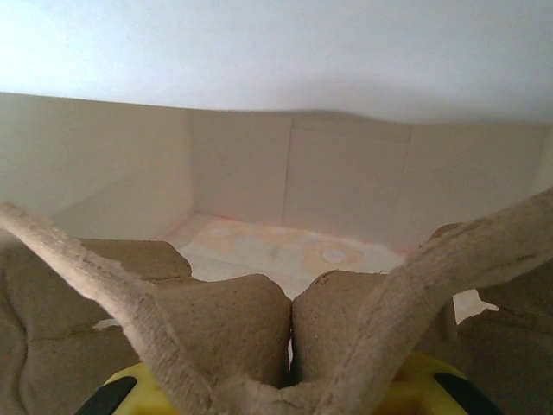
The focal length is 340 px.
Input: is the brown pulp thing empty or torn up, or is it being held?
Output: being held
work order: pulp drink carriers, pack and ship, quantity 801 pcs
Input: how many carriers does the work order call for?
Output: 801 pcs
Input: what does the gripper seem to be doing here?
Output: holding a brown pulp carrier
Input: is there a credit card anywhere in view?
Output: no, there's no credit card in view.
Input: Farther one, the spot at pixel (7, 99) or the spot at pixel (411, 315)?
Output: The spot at pixel (7, 99).
